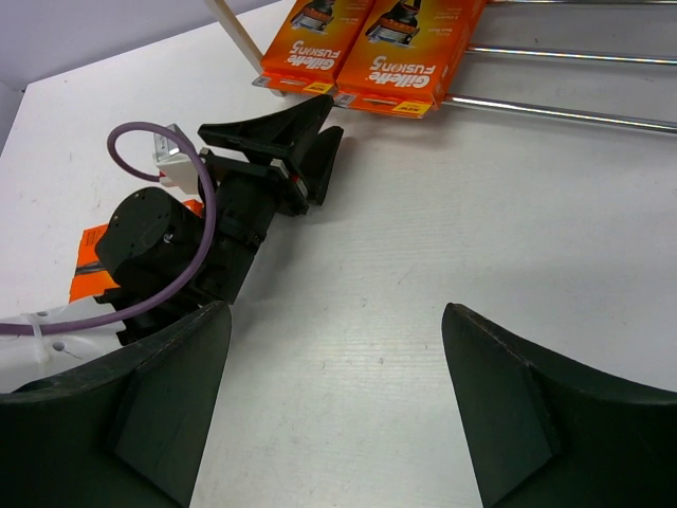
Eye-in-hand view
Depth reading at point (x=640, y=46)? Reply in plain English.
Answer:
I'd say 35.2 cm.
Find the distance between point (x=360, y=301) and point (x=211, y=65). Reply in plain English.
Answer:
About 41.4 cm, straight-line.
Out of point (x=360, y=301) and point (x=90, y=78), which one is the farther away? Reply in plain English.
Answer:
I think point (x=90, y=78).
Guess how far point (x=207, y=479) is from the lens. Reply in plain English.
Answer:
36.7 cm from the camera.
point (x=296, y=486) or point (x=211, y=65) nearer to camera
Reply in plain English.
Answer:
Going with point (x=296, y=486).
